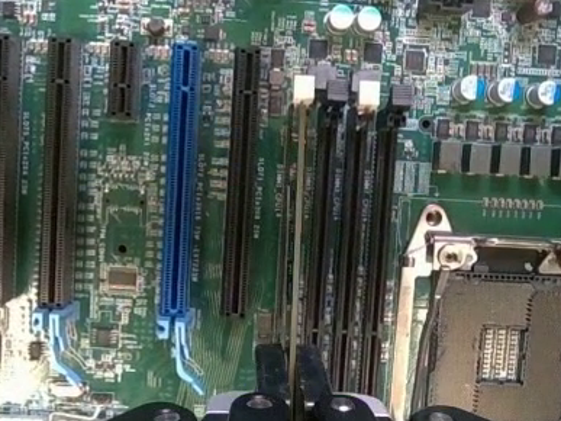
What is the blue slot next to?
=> The long blue slot is between black slots on the circuit board.
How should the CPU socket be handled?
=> Gently, without touching its contacts.
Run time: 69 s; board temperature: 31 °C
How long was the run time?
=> The run time was 69 s.
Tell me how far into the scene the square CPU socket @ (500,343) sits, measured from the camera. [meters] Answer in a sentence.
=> The depth is 0.207 meters.
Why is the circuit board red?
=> It isn't red; it's green.
